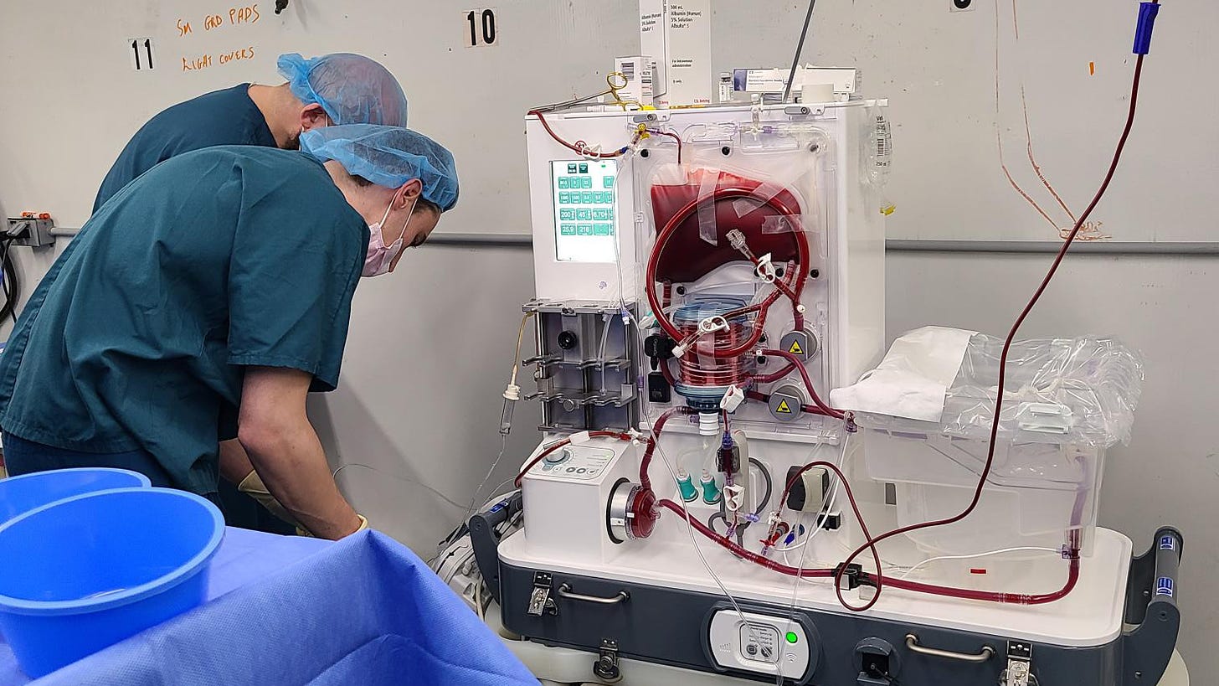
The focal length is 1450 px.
The image puts the white face mask @ (379, 247) at a depth of 2.26 metres.
The spot at pixel (968, 581) is at a depth of 2.00 metres.
The scene depth at the blue hair net @ (388, 157) is 2.24 metres.
The Euclidean distance from the blue hair net @ (388, 157) to the spot at pixel (126, 337) measures 0.51 metres.
The plastic storage bin @ (1026, 451) is at a depth of 1.91 metres.
The image puts the spot at pixel (126, 337) at a depth of 1.95 metres.
